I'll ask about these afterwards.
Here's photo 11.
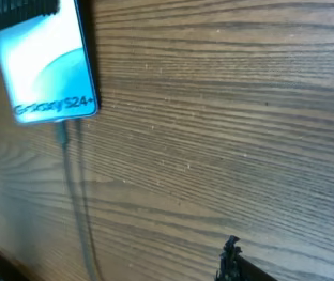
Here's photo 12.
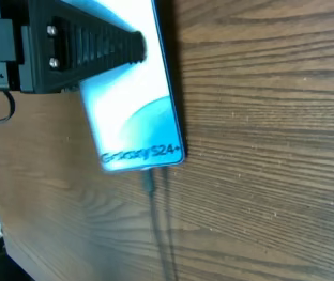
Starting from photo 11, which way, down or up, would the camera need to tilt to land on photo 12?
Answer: Up
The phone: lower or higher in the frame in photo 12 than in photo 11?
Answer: Lower
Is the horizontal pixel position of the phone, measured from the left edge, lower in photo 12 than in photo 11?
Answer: No
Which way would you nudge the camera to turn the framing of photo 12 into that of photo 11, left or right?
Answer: Right
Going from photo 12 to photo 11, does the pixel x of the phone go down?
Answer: Yes
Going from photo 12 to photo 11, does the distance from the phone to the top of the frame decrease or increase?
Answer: Decrease
